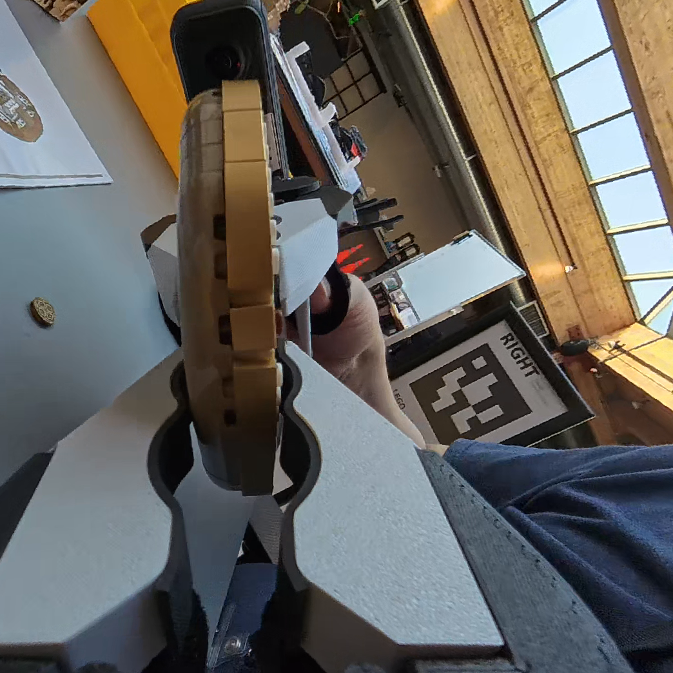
<question>Give me the range from the camera to the spot at pixel (664, 127). Measure in cm. Reply in plain English.</question>
<answer>It's 437.1 cm away.</answer>
<question>what depth is the spot at pixel (47, 592) at
Measure in cm. Reply in plain English.</question>
<answer>The camera is 6.0 cm from the spot at pixel (47, 592).</answer>
<question>depth of the spot at pixel (38, 87)
Measure in cm. Reply in plain English.</question>
<answer>It's about 37.5 cm away.</answer>
